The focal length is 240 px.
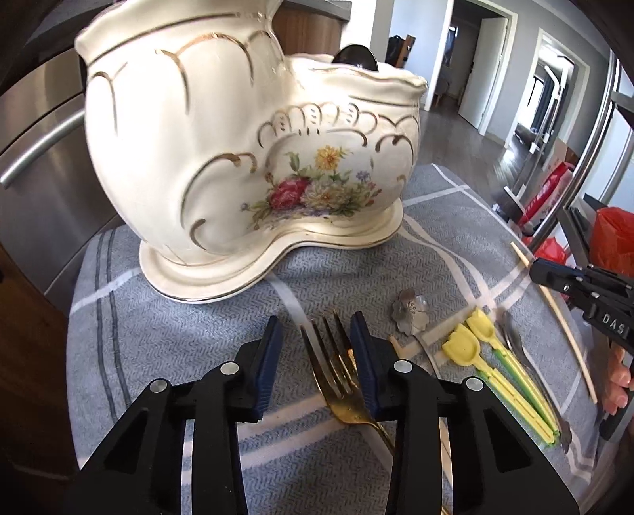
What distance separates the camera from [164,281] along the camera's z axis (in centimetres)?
11.6

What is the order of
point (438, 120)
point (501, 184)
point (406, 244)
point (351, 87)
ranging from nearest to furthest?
point (351, 87) < point (406, 244) < point (501, 184) < point (438, 120)

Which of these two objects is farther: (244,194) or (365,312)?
(365,312)

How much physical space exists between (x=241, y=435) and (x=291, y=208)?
4.48 inches

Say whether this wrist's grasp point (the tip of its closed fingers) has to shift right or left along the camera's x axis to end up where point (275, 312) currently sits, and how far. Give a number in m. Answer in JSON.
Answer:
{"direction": "left", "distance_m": 0.023}

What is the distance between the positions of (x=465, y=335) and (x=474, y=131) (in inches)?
139.59

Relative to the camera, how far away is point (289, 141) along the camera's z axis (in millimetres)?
83

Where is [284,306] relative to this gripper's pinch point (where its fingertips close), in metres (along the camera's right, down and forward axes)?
(-0.018, -0.010, 0.004)

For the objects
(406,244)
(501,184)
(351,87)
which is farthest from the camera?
(501,184)

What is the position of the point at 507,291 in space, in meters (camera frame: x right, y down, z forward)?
(0.157, 0.025, 0.156)

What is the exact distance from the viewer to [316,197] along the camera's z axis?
0.11m

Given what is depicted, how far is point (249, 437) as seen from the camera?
91 mm

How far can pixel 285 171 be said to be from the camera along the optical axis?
0.09m

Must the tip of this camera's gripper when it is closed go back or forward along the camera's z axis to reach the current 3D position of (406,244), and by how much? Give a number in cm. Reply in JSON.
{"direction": "forward", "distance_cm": 4.2}

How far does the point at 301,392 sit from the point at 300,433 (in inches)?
0.84

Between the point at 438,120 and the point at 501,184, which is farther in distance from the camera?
the point at 438,120

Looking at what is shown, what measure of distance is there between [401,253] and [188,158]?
14.5cm

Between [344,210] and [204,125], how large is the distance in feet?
0.27

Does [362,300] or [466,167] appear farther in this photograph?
[466,167]

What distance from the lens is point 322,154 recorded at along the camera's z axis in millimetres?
94

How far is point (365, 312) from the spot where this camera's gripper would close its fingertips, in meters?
0.03

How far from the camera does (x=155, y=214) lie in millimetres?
72

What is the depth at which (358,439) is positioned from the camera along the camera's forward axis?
9.5cm

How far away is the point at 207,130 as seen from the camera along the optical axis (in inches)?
2.33

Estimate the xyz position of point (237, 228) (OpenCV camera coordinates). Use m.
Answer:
(-0.033, -0.014, 0.098)

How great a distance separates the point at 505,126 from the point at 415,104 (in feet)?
12.10

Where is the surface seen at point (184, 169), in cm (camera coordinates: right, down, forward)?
(-4.1, -2.8, 6.4)
